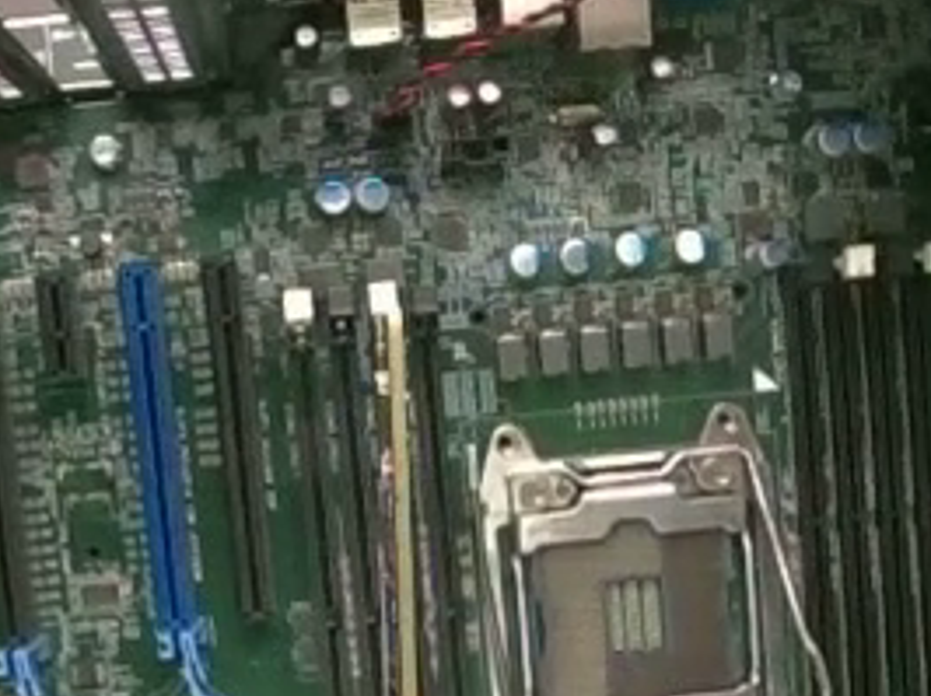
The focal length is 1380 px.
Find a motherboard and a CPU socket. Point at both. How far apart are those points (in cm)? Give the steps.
Motherboard: pixel (229, 470), depth ≈ 34.2 cm
CPU socket: pixel (631, 617), depth ≈ 35.2 cm
Difference in the image plane ≈ 10.9 cm
Depth difference = 35.2 − 34.2 = 1.0 cm
Total distance = √(difference in the image plane² + depth difference²) = √(10.9² + 1.0²) = 10.9 cm
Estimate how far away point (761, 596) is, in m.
0.353
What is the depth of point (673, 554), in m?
0.351
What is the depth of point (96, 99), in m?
0.344
